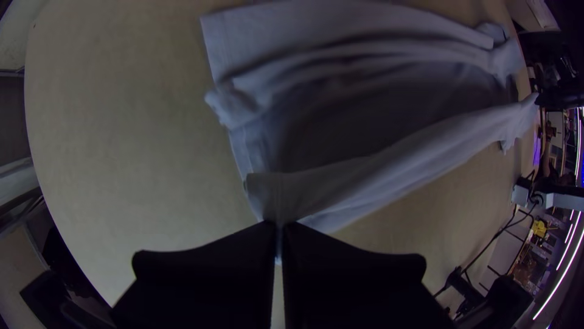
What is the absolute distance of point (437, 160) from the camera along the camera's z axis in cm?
19.6

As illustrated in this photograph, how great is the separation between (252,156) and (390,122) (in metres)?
0.134

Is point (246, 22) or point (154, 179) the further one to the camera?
point (154, 179)

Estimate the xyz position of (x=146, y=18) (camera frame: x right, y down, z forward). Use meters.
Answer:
(-0.127, -0.143, 0.133)

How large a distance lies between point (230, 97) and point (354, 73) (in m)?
0.110

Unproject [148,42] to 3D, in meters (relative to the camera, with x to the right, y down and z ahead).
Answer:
(-0.120, -0.115, 0.140)

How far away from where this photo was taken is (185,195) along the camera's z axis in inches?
6.96

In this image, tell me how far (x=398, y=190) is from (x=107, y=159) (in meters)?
0.304

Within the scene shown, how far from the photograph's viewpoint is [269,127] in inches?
6.79

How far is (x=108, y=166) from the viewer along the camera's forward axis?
0.522ft

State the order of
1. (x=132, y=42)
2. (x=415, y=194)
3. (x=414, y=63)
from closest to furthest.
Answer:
1. (x=132, y=42)
2. (x=414, y=63)
3. (x=415, y=194)

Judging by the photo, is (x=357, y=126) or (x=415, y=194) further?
(x=415, y=194)

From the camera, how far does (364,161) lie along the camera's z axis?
180 mm

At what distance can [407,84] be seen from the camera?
0.175 meters

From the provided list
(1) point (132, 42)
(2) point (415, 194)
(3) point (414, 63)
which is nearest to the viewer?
(1) point (132, 42)

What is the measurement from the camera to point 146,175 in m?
0.167

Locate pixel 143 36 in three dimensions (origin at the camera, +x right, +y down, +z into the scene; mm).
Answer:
(-126, -123, 137)

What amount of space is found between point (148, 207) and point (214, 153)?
0.288 ft

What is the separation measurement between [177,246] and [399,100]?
26.7cm

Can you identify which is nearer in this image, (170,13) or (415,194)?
(170,13)

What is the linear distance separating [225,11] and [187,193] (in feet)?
0.553

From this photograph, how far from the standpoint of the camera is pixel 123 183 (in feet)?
0.541

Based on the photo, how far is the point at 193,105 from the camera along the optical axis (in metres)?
0.162
